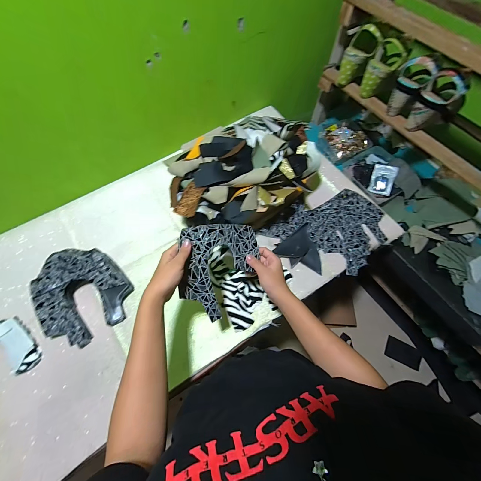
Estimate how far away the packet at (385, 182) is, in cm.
80.9
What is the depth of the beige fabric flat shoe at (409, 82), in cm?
63.1
